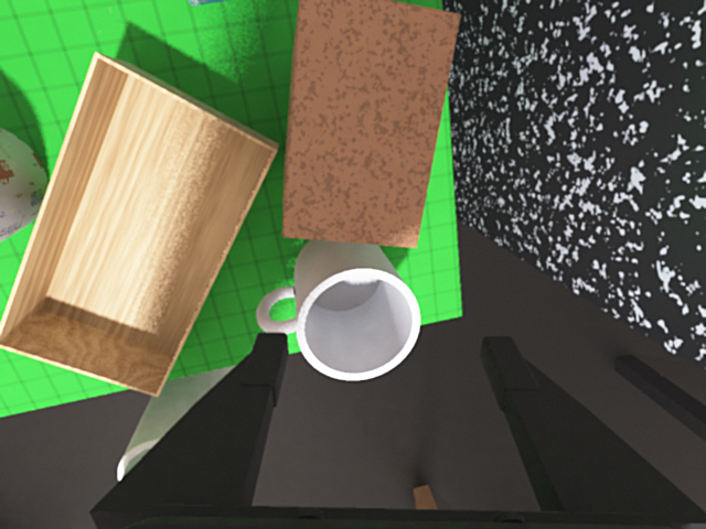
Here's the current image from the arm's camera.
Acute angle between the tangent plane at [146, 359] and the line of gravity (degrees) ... 0
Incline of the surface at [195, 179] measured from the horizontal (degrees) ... 0
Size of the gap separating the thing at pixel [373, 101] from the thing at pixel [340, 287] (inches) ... 1.6
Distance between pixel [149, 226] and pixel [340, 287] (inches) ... 6.8
